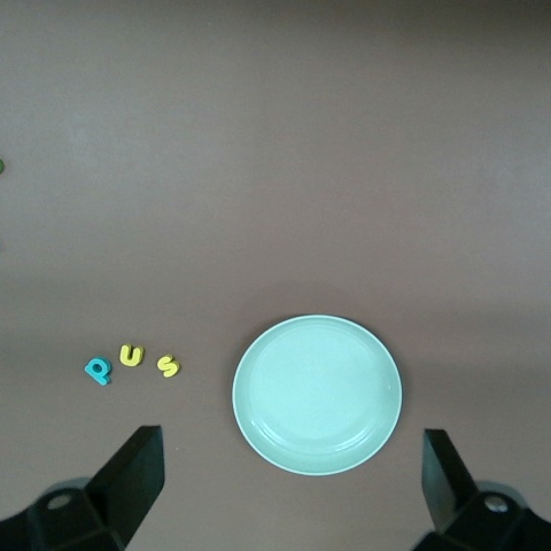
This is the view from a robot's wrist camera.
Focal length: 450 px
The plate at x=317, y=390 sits 38.2 cm from the gripper's fingertips.
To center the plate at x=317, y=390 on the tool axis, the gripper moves 0.3 cm right and 12.1 cm down.
